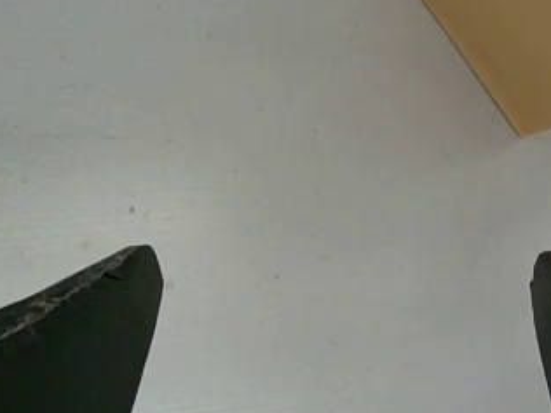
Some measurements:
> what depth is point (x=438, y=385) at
47 centimeters
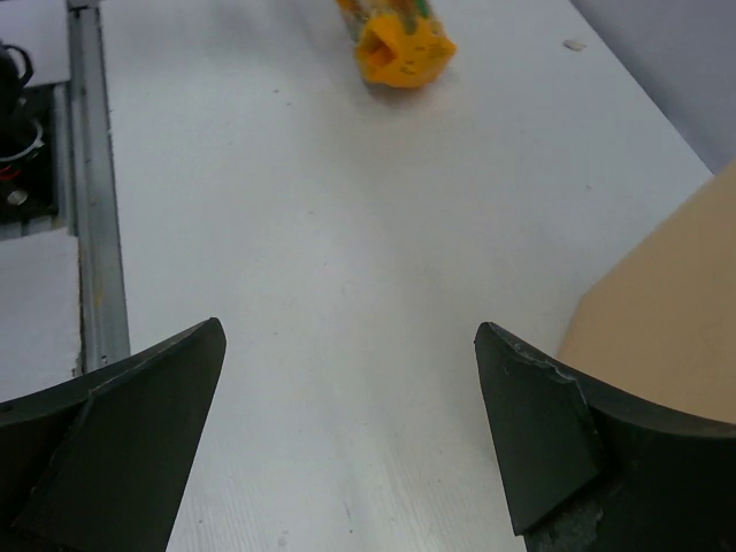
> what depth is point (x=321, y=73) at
61 centimeters
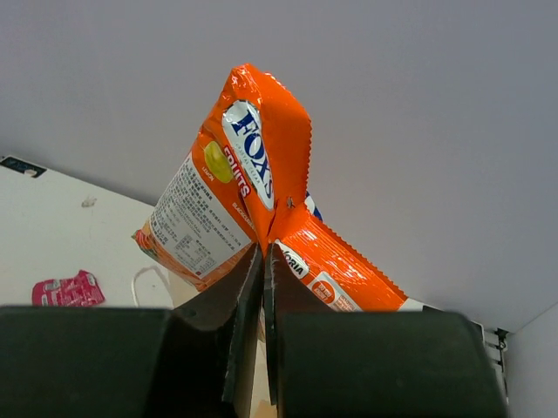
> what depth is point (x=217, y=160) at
14 centimeters
